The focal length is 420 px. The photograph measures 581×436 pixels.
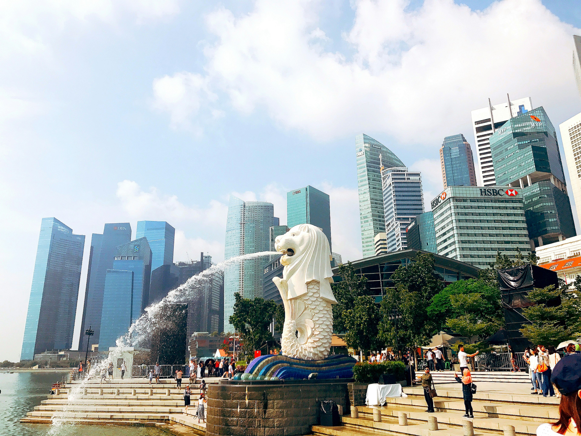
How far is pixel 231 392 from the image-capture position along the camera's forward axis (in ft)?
49.4

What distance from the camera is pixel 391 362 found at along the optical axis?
17.4 m

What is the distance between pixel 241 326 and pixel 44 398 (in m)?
21.8

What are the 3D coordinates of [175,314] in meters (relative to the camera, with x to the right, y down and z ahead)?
(-9.82, 8.22, 36.28)

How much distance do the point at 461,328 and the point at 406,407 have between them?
67.0 ft

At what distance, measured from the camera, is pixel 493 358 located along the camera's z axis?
25.3 m

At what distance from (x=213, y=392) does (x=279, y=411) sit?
2696 mm

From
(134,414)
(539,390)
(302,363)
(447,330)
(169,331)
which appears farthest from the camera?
(447,330)

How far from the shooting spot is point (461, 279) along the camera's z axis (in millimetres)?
56688

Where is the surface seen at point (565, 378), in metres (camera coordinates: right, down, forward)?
(1.91, 1.11, 2.94)

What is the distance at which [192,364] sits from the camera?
2753 cm

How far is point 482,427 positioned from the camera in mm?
10992

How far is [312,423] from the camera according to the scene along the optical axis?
48.8 ft

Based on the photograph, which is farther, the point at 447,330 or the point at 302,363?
the point at 447,330

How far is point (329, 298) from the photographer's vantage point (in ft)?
59.9

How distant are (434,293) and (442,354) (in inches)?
281

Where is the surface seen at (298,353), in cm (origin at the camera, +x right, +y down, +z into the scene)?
(31, 554, 1736)

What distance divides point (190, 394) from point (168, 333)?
513 inches

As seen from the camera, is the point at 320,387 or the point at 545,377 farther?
the point at 320,387

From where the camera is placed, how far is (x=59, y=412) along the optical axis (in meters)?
24.3

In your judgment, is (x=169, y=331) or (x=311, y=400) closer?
(x=311, y=400)

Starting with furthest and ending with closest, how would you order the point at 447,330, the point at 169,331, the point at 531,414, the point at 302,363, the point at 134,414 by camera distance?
1. the point at 447,330
2. the point at 169,331
3. the point at 134,414
4. the point at 302,363
5. the point at 531,414

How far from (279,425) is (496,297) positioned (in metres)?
33.4
